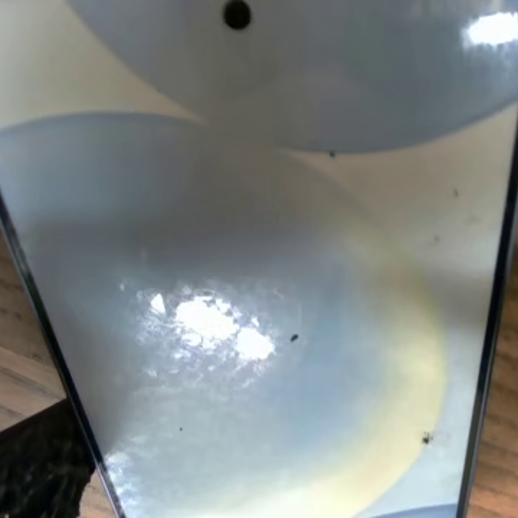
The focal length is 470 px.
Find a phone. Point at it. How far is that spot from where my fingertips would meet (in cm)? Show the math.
Where the fingertips would meet: at (314, 425), depth ≈ 9.5 cm
Phone: at (252, 156), depth ≈ 6.7 cm
Forward = object depth - fingertip depth = 6.7 - 9.5 = -2.8 cm
Right of the fingertips ≈ -0.9 cm
Down from the fingertips ≈ -4.8 cm
Total distance = √(forward² + right² + down²) = √((-2.8)² + (-0.9)² + (-4.8)²) = 5.6 cm
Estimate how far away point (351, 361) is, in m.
0.082
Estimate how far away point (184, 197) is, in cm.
6.9
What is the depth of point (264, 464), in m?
0.091
